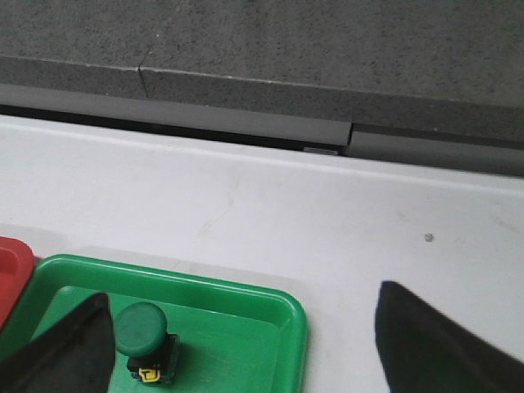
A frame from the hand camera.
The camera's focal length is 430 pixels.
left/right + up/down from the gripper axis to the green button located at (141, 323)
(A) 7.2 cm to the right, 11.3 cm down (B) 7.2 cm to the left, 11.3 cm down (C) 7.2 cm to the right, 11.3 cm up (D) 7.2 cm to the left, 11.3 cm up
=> B
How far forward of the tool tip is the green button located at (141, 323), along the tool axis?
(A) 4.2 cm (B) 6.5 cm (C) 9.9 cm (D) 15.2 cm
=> D
